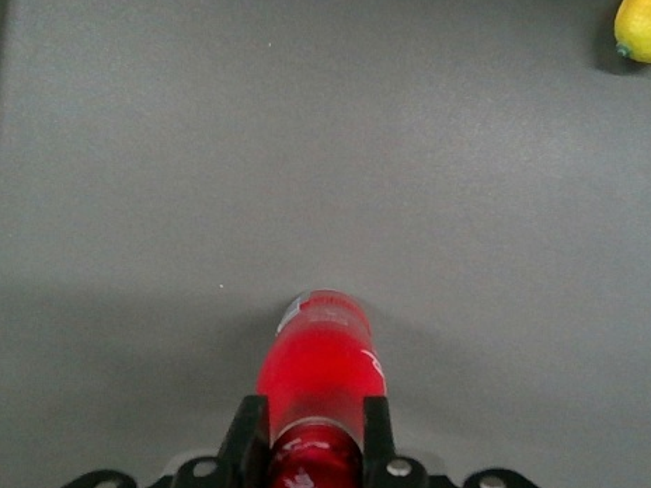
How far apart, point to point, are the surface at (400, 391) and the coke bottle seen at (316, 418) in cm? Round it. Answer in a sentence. My estimate is 19 cm.
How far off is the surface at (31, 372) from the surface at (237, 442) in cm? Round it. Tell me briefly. Best guess: 25 cm.
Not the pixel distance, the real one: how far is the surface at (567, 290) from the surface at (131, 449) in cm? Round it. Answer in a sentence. I get 28 cm.
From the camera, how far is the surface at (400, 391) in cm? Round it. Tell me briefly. Looks like 32 cm.
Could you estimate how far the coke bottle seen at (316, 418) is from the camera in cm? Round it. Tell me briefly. 15 cm, roughly.
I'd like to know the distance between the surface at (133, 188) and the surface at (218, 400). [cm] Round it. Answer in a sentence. I get 13 cm.
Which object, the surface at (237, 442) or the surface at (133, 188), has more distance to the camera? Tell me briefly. Farther: the surface at (133, 188)
